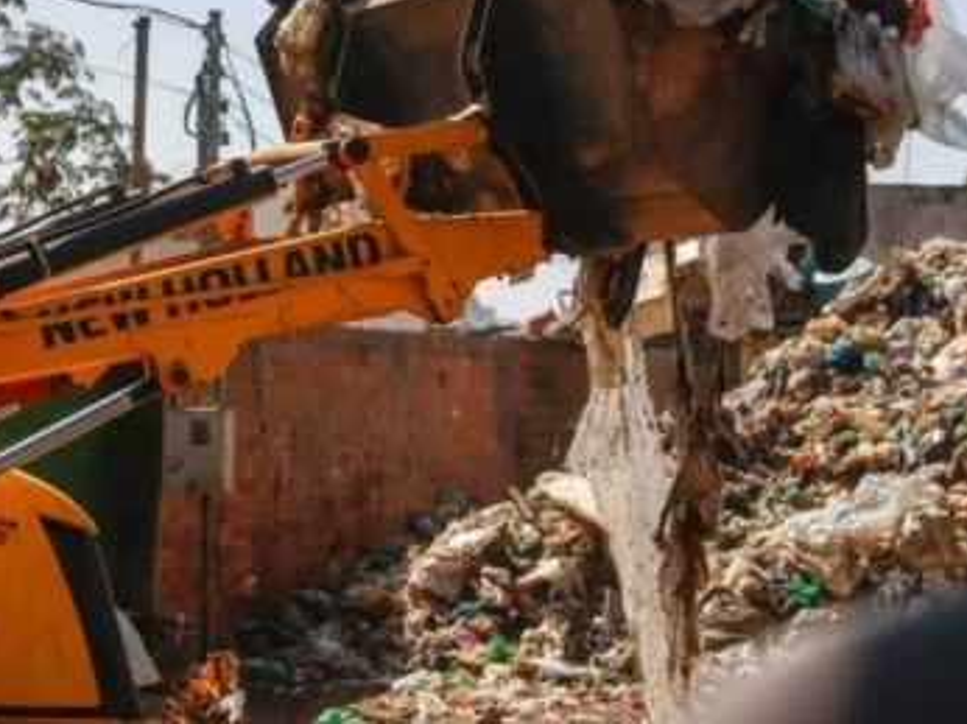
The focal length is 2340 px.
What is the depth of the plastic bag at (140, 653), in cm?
882.0
